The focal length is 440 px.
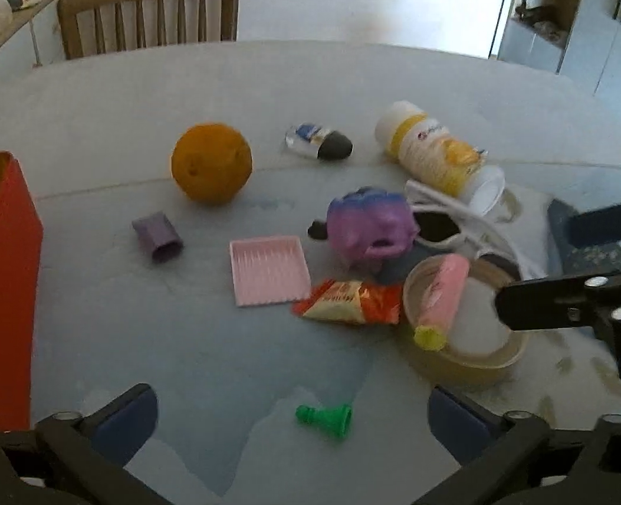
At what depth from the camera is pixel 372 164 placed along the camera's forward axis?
13.74 inches

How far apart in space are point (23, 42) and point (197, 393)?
80.3 centimetres

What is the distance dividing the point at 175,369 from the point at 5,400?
0.286 feet

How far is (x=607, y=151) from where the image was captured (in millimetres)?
447

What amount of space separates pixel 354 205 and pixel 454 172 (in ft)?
0.32

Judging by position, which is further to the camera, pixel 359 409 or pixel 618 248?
pixel 618 248

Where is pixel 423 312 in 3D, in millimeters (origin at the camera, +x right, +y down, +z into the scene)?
(54, 28, 205)

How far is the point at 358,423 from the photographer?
0.20 metres

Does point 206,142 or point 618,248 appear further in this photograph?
point 618,248

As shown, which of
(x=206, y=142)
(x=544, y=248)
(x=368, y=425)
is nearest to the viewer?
(x=368, y=425)

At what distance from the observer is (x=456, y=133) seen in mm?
407

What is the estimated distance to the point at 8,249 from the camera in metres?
0.20

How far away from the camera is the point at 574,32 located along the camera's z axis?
2.03 m

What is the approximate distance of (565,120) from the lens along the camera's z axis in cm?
48.6

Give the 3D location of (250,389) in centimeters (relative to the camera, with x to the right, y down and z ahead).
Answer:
(-2.9, 6.5, 20.4)

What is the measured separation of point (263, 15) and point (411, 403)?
45.40 inches

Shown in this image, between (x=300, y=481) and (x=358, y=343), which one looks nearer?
(x=300, y=481)

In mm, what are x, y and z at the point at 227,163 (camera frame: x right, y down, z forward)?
(-51, -56, 267)

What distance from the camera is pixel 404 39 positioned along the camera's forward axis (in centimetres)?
122.9

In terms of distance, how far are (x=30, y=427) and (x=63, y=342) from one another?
0.05 metres

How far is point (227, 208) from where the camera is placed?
29.5 cm

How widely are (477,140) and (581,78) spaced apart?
7.886ft

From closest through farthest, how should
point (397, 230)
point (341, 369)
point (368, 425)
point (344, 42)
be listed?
1. point (368, 425)
2. point (341, 369)
3. point (397, 230)
4. point (344, 42)
